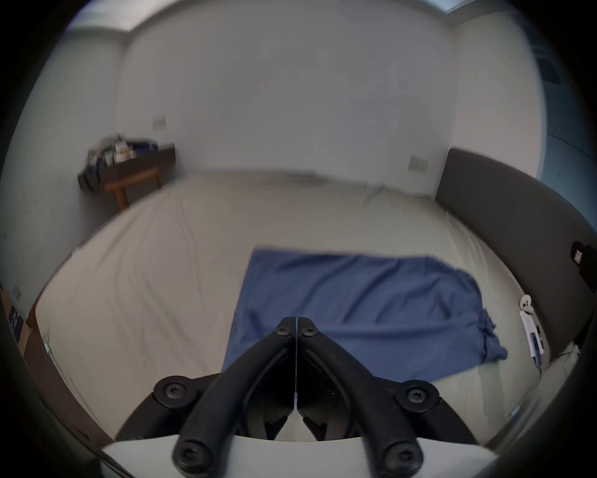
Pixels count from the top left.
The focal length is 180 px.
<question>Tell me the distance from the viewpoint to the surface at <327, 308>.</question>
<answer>33.4 centimeters.</answer>
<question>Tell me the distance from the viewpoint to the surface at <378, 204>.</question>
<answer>87.0 centimeters.</answer>
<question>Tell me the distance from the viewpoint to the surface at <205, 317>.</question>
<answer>28.4 centimeters.</answer>
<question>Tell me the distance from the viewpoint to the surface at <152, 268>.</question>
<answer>35.8 centimeters.</answer>
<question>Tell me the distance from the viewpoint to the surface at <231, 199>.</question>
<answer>74.9 centimeters.</answer>
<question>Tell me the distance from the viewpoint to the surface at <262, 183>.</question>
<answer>97.4 centimeters.</answer>
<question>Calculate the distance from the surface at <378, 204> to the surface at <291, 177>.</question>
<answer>57.5 centimeters.</answer>
